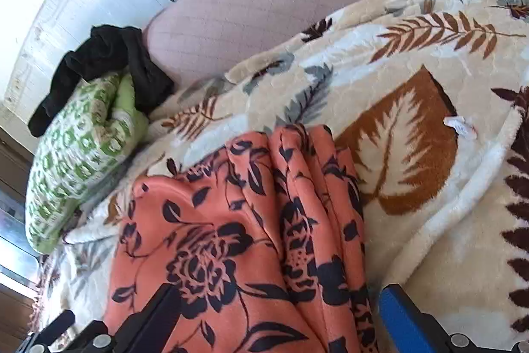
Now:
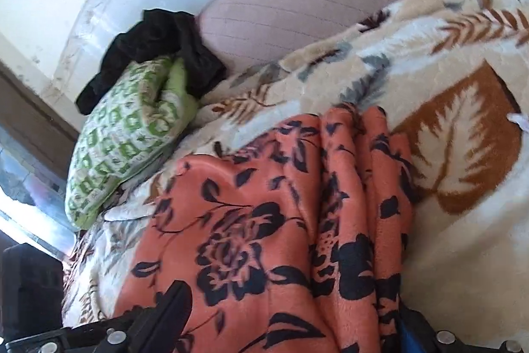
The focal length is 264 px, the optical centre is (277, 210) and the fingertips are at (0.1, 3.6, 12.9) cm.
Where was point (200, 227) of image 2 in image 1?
[166, 247]
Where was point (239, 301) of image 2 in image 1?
[219, 312]
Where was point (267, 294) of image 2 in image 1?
[241, 303]
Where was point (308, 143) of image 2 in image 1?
[262, 165]
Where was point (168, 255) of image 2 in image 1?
[142, 278]
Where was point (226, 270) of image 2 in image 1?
[199, 285]
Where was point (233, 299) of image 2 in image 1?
[213, 311]
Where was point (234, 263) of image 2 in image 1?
[207, 278]
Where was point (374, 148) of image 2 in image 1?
[328, 173]
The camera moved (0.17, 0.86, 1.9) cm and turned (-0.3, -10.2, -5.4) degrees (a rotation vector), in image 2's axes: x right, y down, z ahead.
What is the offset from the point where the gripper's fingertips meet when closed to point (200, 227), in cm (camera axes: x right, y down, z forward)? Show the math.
Match in image 1: (166, 247)
Lens distortion: too large to triangulate
Depth ≈ 19.2 cm
Right of the camera ≈ -5.8 cm
Down from the camera ≈ 1.3 cm
From the fingertips = (right, down, depth) - fingertips = (-5.8, 1.3, 19.2) - (0.1, 3.6, 12.9) = (-5.9, -2.3, 6.3) cm
Is that point where the fingertips would close? no
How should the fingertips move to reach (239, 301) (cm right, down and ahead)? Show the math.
Match in image 1: (219, 312)
Lens distortion: too large to triangulate
Depth ≈ 12.9 cm
Right of the camera ≈ -1.9 cm
Down from the camera ≈ 4.7 cm
From the fingertips = (right, down, depth) - fingertips = (-1.9, 4.7, 12.9) - (0.1, 3.6, 12.9) = (-2.0, 1.1, 0.0) cm
Is that point where the fingertips would close? maybe
